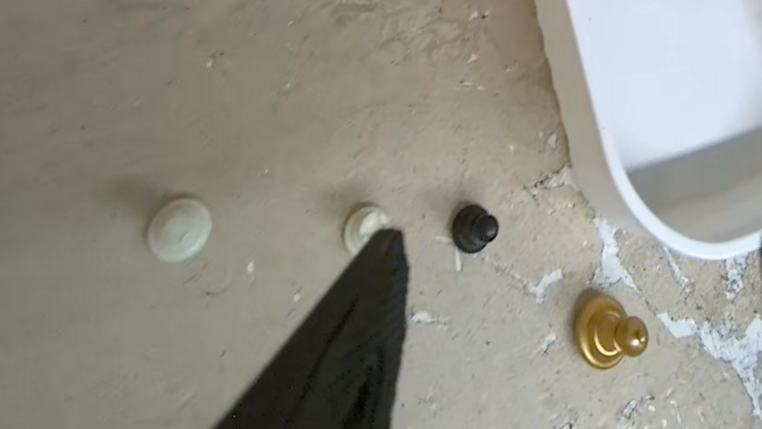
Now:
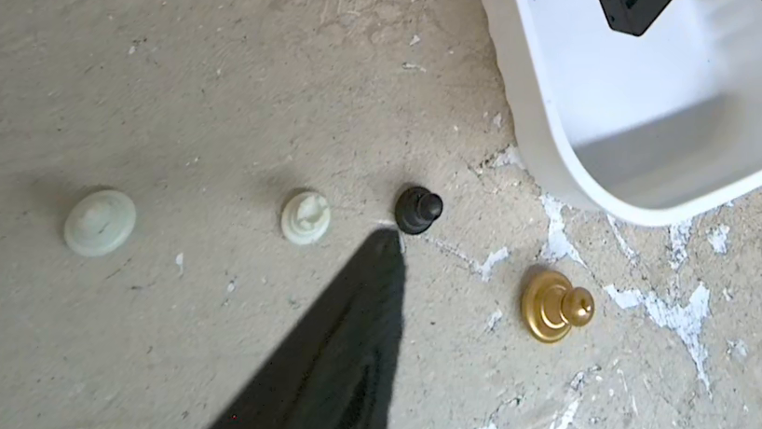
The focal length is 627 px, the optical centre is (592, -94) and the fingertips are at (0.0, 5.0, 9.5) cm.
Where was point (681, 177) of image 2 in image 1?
[738, 205]
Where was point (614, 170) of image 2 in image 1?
[667, 194]
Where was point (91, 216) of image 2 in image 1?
[172, 224]
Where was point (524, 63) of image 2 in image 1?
[577, 76]
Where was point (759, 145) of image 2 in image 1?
out of view
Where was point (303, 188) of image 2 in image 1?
[365, 202]
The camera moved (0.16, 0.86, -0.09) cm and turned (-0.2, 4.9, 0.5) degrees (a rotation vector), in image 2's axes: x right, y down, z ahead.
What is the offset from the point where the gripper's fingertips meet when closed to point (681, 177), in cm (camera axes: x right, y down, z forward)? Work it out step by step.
Match in image 1: (738, 205)
Lens distortion: small, but non-square pixels can throw off triangulation
Depth by eye ≈ 31.5 cm
Right of the camera ≈ 4.5 cm
Down from the camera ≈ 12.7 cm
Offset = (right, down, depth) − fingertips = (4.5, 12.7, 31.5) − (0.0, 5.0, 9.5) = (4.5, 7.7, 22.0) cm
If I closed now, would that point be between the fingertips? no
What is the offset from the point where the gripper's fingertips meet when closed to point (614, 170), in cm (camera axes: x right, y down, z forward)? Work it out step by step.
Match in image 1: (667, 194)
Lens distortion: small, but non-square pixels can throw off triangulation
Depth by eye ≈ 31.7 cm
Right of the camera ≈ 1.1 cm
Down from the camera ≈ 12.5 cm
Offset = (right, down, depth) − fingertips = (1.1, 12.5, 31.7) − (0.0, 5.0, 9.5) = (1.1, 7.5, 22.2) cm
If I closed now, would that point be between the fingertips? no
